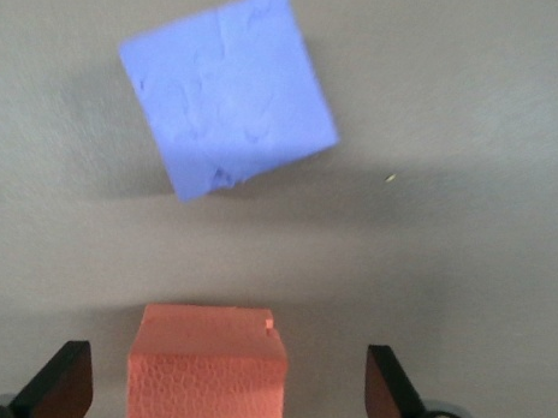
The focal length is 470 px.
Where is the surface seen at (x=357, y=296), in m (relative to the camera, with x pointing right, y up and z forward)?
(0.039, -0.044, 0.238)

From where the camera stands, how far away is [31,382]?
12.0 centimetres

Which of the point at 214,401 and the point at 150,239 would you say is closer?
the point at 214,401

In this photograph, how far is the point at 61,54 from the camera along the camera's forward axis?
0.20 meters

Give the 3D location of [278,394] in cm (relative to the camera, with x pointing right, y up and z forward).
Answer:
(0.0, -6.8, 17.3)

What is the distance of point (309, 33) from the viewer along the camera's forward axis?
220 millimetres

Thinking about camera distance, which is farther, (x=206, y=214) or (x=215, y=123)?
(x=206, y=214)

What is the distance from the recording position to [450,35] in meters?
0.23

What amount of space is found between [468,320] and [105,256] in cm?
18.7

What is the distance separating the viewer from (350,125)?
0.747 ft

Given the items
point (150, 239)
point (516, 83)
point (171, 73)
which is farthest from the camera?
point (516, 83)

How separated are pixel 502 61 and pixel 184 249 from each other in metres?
0.18

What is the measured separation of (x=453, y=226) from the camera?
9.54 inches

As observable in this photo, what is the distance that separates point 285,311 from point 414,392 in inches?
4.55

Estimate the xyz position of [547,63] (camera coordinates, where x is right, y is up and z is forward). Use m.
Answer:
(0.137, 0.075, 0.240)

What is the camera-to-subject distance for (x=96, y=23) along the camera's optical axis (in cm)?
20.4

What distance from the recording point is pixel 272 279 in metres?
0.23

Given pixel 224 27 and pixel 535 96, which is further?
pixel 535 96

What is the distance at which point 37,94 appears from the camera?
20.3 cm

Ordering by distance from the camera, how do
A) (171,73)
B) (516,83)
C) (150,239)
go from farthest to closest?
(516,83), (150,239), (171,73)

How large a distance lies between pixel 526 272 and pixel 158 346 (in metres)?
0.19

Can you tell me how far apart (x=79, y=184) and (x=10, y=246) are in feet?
0.14

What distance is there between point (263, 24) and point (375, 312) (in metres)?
0.15
